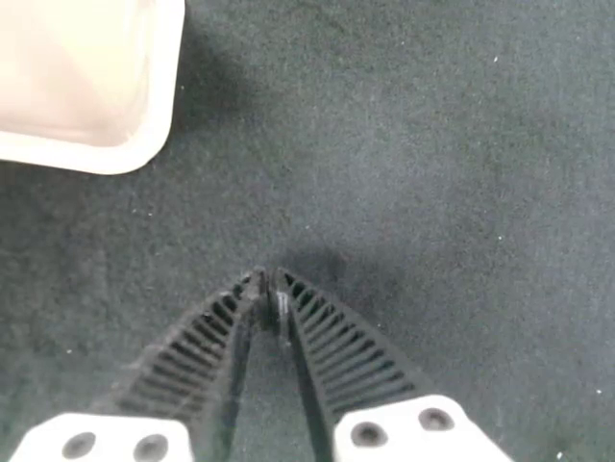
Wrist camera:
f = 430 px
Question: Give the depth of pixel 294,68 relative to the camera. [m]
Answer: It's roughly 0.152 meters from the lens.

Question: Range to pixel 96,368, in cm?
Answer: Approximately 13.0 centimeters.

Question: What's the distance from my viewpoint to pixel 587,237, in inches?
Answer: Estimated at 6.8 inches.

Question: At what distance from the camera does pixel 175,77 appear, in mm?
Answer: Its depth is about 142 millimeters.

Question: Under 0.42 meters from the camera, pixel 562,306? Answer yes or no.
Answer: yes

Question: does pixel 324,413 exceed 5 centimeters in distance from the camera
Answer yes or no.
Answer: yes

